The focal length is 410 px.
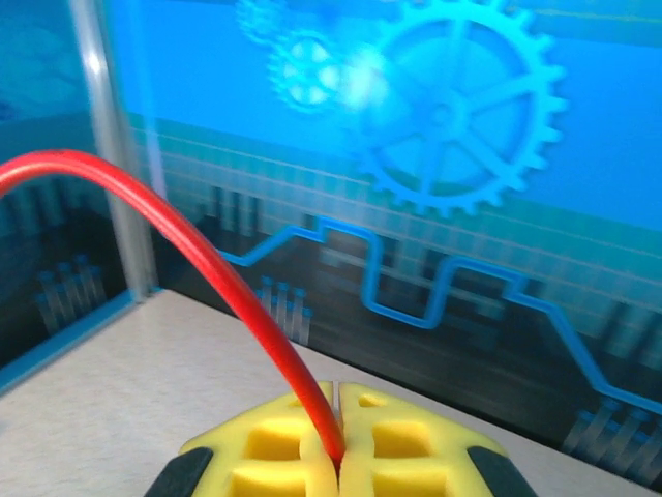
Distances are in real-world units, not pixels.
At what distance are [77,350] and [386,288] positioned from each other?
600mm

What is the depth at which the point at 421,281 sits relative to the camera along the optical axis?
657 millimetres

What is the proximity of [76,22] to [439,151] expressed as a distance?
25.22 inches

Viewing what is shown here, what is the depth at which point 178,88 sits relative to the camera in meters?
0.70

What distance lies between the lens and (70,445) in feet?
2.00

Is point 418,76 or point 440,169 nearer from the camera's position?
point 418,76

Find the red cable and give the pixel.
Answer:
[207, 249]

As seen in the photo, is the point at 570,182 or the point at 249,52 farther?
the point at 249,52

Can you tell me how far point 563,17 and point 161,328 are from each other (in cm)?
83.9

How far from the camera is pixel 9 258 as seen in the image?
686 mm

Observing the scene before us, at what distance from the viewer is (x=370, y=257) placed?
0.68 metres

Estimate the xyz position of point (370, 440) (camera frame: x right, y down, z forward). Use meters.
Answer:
(0.007, 0.032, 0.069)

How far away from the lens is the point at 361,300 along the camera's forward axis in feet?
2.38

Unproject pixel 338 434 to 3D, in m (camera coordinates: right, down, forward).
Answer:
(0.001, 0.030, 0.066)

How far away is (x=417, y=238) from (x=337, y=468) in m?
0.59

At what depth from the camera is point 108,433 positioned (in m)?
0.63

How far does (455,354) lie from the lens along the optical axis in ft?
2.26

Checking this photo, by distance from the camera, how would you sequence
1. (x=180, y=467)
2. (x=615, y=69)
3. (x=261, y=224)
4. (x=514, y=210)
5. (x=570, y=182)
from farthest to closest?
(x=261, y=224) > (x=514, y=210) > (x=570, y=182) > (x=615, y=69) > (x=180, y=467)
